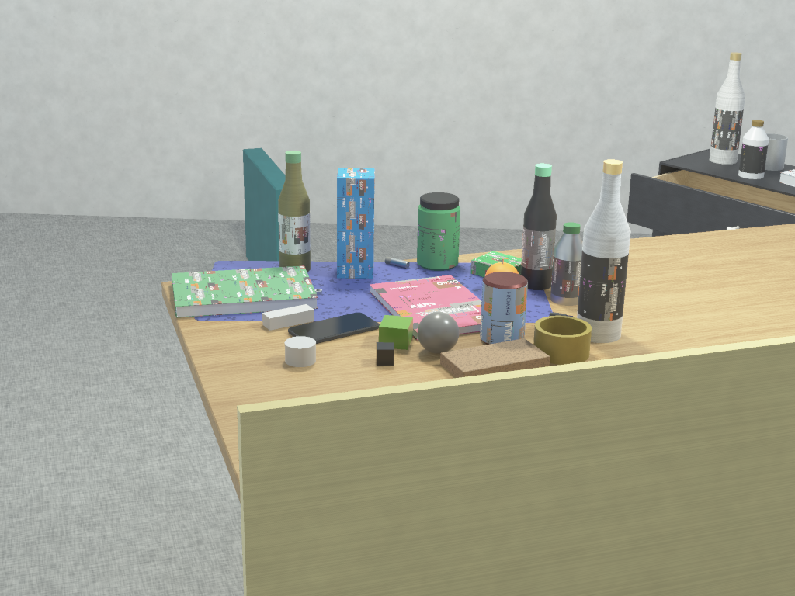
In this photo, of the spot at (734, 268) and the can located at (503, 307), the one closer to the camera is the can located at (503, 307).
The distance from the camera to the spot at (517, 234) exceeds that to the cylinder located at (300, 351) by 3.19 m.
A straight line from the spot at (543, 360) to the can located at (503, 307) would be 0.11 m long.
